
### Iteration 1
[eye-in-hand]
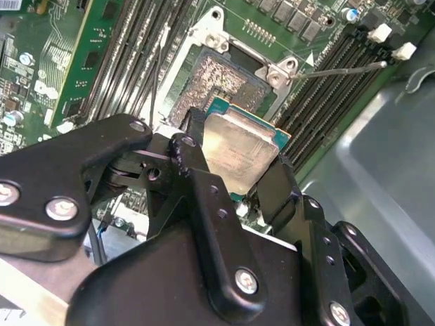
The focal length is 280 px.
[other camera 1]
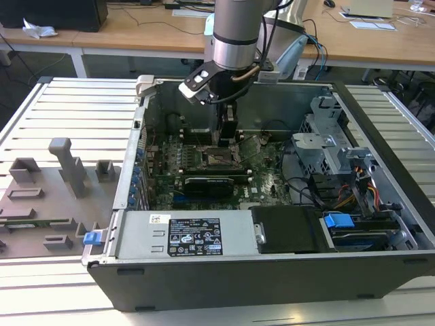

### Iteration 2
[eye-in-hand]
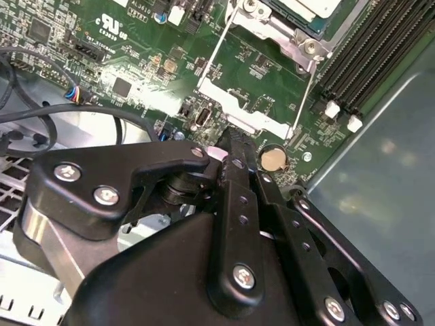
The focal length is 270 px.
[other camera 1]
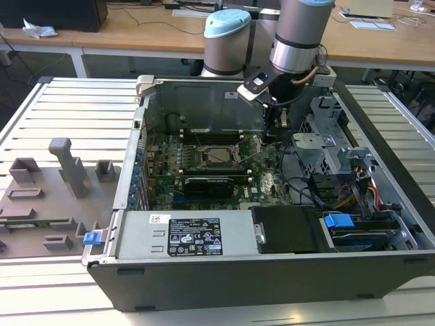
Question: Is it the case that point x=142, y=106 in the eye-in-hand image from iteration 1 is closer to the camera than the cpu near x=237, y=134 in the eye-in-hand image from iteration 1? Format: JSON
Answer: {"result": false}

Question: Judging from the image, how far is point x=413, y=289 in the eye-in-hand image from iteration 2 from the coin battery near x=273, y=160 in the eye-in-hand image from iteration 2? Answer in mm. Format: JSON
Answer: {"result_mm": 191}

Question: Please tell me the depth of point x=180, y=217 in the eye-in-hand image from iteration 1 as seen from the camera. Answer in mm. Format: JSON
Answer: {"result_mm": 91}

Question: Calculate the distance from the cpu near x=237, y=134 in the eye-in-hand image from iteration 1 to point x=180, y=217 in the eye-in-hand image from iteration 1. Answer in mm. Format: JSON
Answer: {"result_mm": 62}

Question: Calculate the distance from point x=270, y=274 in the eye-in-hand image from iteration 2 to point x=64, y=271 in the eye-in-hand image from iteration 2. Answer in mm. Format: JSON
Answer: {"result_mm": 53}

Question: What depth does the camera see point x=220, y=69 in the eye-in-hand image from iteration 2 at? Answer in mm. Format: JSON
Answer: {"result_mm": 182}

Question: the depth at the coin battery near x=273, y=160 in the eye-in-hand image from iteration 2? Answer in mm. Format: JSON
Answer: {"result_mm": 208}

